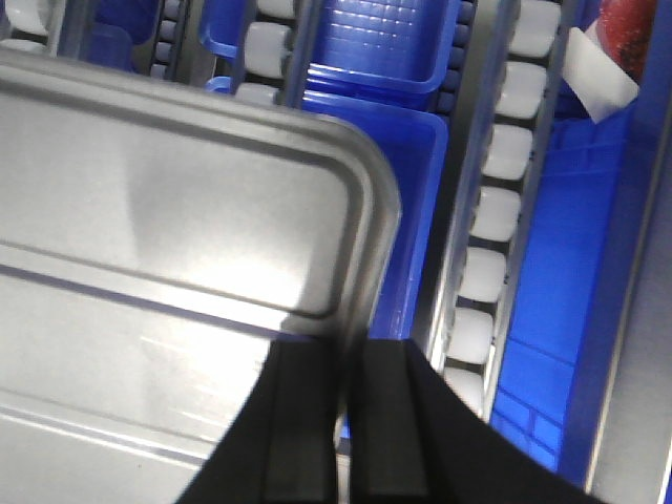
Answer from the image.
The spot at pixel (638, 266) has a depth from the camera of 9.9 in.
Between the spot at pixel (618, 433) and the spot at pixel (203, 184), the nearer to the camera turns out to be the spot at pixel (203, 184).
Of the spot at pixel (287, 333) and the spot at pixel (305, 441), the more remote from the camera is the spot at pixel (287, 333).
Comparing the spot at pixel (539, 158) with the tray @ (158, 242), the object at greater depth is the spot at pixel (539, 158).
